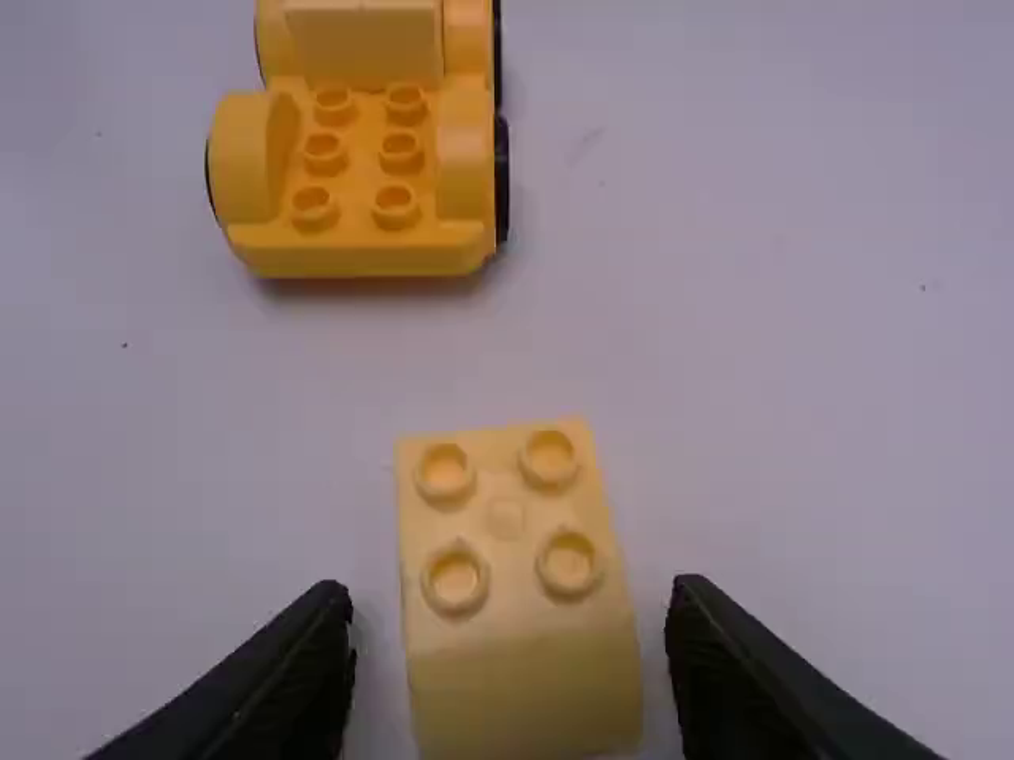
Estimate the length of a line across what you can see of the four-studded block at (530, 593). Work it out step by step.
Physical size ~ 3.2 cm
Edges: (401, 606), (627, 584)
Size in the image = sqrt((627 - 401)**2 + (606 - 584)**2) = 227 px
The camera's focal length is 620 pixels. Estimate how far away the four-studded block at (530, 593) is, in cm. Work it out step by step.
Distance from the camera = focal length * physical size / size in the image = 620 * 3.2 / 227 = 8.7 cm
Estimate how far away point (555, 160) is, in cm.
16.1
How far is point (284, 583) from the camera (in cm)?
10.8
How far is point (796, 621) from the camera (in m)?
0.105
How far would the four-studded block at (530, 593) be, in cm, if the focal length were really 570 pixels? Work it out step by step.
Distance from the camera = focal length * physical size / size in the image = 570 * 3.2 / 227 = 8.0 cm
